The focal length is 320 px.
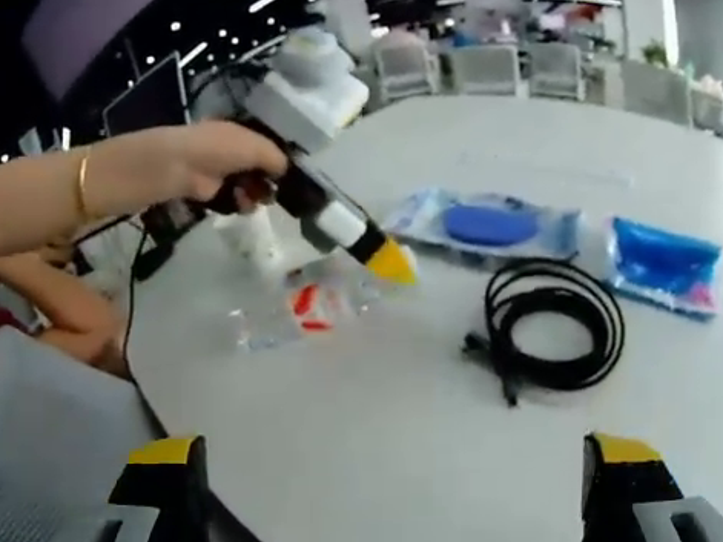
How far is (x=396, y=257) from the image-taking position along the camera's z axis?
0.23 m

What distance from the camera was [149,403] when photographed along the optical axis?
0.28 m

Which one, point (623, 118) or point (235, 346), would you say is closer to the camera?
point (235, 346)

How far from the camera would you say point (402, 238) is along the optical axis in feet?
1.21

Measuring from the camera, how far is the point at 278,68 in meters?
0.17

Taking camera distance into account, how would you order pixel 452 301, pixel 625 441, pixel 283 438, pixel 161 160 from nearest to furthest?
pixel 625 441 < pixel 161 160 < pixel 283 438 < pixel 452 301

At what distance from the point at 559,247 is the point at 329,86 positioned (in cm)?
24.4

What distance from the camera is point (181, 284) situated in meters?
0.45

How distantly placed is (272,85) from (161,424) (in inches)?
12.17

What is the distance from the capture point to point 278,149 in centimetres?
19.3

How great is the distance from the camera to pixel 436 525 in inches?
5.55

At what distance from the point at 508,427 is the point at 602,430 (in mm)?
66

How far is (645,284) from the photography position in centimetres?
21.3

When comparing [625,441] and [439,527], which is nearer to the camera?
[625,441]

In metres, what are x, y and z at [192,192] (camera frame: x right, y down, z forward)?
(-0.111, -0.053, 0.189)

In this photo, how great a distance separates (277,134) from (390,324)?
177 millimetres

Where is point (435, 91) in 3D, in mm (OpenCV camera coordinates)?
(612, -1617, 2544)

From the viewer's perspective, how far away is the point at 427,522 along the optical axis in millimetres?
144

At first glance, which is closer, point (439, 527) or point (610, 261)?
point (439, 527)

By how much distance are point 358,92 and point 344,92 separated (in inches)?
0.50

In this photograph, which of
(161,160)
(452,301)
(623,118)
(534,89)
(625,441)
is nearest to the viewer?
(625,441)

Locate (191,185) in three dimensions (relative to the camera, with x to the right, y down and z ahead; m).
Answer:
(-0.110, -0.057, 0.185)

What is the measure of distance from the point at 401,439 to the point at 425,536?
0.226 ft
